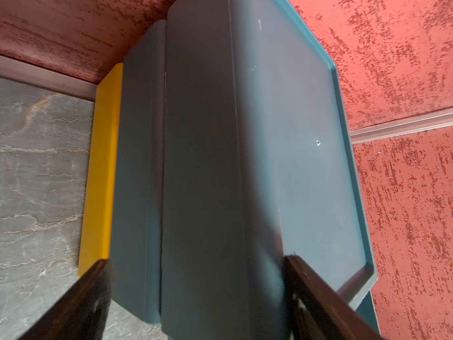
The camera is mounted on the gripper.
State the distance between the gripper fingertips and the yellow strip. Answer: 6.4 in.
